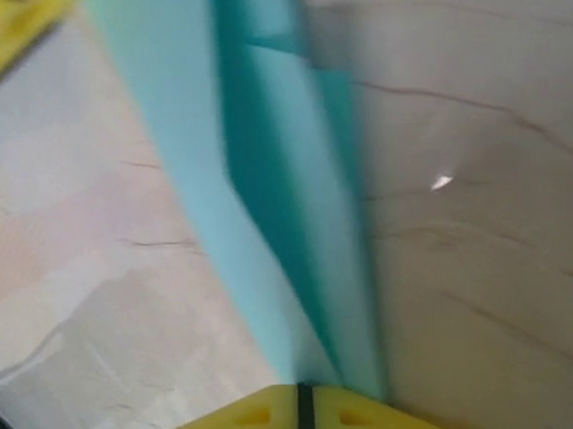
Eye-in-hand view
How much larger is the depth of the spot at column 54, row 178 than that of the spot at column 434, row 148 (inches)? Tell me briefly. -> Looks like 3.0 inches.
